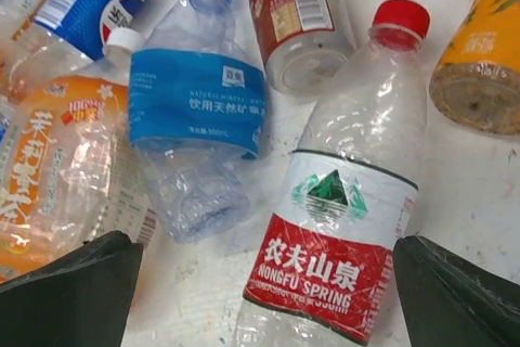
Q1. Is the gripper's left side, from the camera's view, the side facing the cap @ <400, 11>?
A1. no

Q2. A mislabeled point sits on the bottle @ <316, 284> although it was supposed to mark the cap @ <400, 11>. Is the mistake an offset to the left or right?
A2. left

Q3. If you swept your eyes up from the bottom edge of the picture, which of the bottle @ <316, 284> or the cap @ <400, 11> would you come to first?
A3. the bottle

